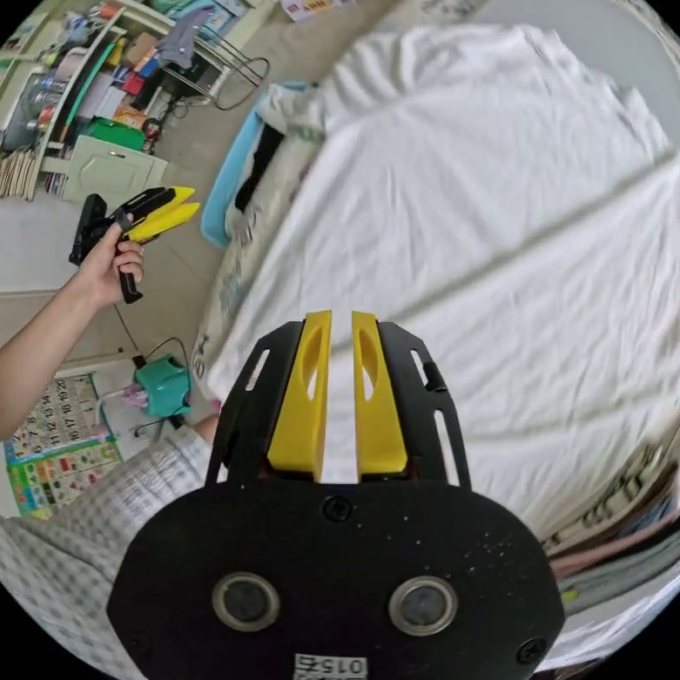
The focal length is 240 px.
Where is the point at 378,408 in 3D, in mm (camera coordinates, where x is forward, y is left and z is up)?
(75, -12, -22)

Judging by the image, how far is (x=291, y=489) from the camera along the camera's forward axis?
50 mm

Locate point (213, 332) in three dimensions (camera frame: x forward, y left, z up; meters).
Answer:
(0.294, 0.165, 0.008)

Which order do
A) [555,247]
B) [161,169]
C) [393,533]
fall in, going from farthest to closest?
[161,169]
[555,247]
[393,533]

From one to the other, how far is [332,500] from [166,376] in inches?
58.28

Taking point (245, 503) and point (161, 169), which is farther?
point (161, 169)

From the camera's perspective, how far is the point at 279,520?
4.4 cm

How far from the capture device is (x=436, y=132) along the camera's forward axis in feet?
0.497

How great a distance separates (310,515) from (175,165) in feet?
6.139

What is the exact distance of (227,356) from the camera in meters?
0.252

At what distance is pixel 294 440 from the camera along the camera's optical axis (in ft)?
0.214

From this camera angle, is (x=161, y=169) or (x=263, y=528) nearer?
(x=263, y=528)

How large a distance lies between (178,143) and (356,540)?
6.578 ft

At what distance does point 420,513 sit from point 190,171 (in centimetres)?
165.7

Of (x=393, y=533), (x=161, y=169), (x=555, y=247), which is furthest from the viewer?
(x=161, y=169)

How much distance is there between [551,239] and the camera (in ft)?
0.425

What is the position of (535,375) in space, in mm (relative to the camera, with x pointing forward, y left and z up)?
(147, -145, -29)

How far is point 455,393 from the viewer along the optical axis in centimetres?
17.8

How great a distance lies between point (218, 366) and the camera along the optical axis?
0.864 feet

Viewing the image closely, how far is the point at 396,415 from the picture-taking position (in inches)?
2.86

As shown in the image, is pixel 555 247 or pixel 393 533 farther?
pixel 555 247

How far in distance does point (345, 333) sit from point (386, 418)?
136 millimetres

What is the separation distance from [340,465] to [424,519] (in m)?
0.192
